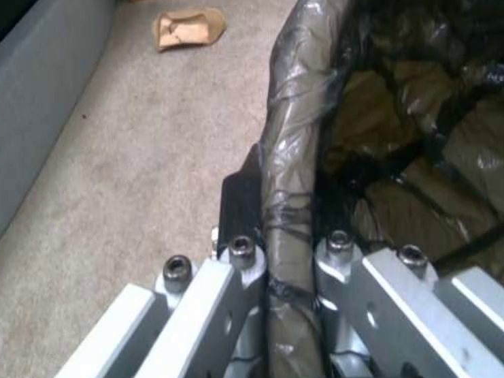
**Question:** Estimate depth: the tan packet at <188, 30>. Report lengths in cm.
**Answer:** Measured from the camera, the tan packet at <188, 30> is 93.5 cm away.

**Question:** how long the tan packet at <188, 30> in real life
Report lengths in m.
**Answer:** In the real world, the longest dimension of the tan packet at <188, 30> is about 0.201 m.

